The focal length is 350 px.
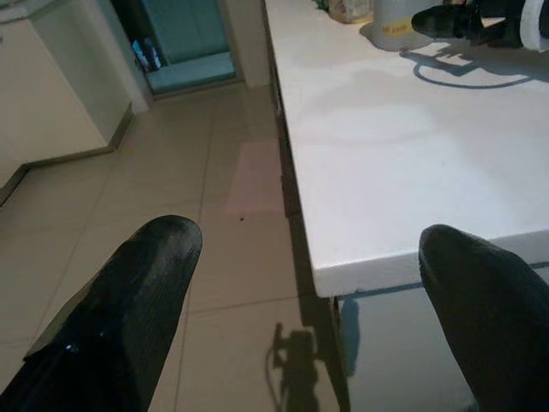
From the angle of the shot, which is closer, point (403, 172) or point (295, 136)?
point (403, 172)

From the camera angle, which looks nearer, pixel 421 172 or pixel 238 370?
pixel 421 172

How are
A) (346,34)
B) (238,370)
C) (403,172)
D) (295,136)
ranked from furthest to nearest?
(238,370)
(346,34)
(295,136)
(403,172)

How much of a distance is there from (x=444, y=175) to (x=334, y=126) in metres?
0.115

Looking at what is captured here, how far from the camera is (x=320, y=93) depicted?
381 millimetres

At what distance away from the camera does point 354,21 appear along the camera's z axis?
0.522 m

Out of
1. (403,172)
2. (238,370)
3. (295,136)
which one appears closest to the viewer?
(403,172)

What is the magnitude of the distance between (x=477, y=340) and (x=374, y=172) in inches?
8.18

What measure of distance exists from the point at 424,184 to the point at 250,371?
799 millimetres

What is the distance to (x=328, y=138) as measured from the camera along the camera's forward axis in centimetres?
31.4

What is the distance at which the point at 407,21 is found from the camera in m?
0.398

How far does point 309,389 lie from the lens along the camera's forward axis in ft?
2.755

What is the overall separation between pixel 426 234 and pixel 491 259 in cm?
2.6

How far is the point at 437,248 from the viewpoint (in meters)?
0.092

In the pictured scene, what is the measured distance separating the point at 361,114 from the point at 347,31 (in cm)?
24.0

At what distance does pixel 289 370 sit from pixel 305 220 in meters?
0.749

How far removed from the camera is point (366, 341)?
1.100 ft

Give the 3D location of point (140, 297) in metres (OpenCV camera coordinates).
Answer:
(-0.026, 0.018, 0.065)

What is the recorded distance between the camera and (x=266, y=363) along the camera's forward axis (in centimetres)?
89.9

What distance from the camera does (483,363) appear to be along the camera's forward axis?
2.75 inches

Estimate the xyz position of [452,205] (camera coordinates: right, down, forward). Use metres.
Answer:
(0.116, 0.001, 0.230)

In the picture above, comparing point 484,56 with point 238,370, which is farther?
point 238,370

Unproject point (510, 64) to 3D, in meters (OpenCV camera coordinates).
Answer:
(0.233, -0.139, 0.346)
